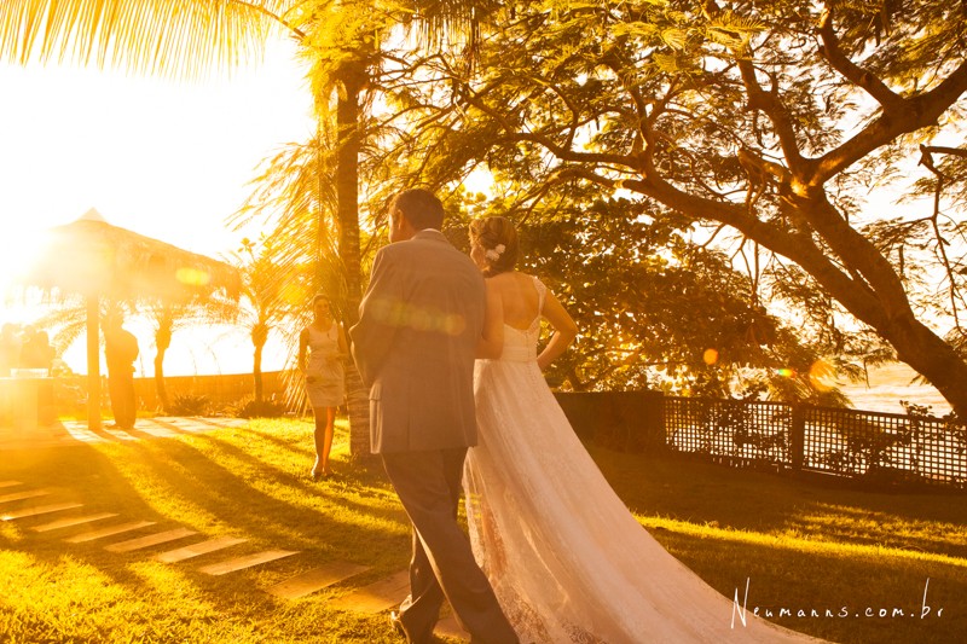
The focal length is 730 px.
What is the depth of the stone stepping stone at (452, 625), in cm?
372.9
